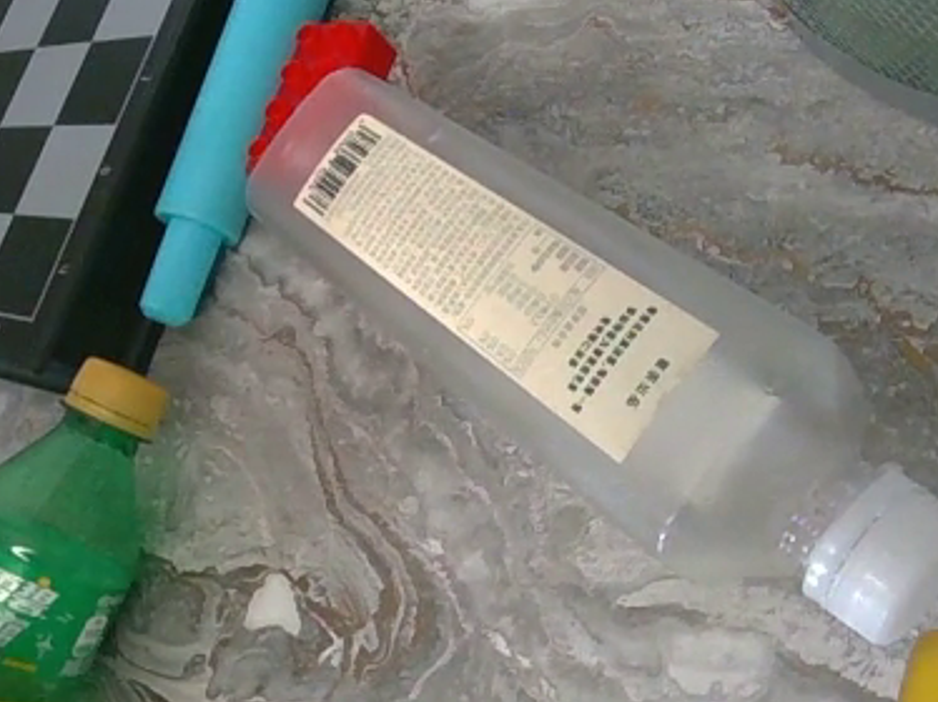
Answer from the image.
> Does the left side of the frame lie nearer to the checkerboard located at <33, 43> than the right side does?
yes
> If the camera panned left, would the cyan tube located at <284, 16>'s distance from the centre of the view grow?
no
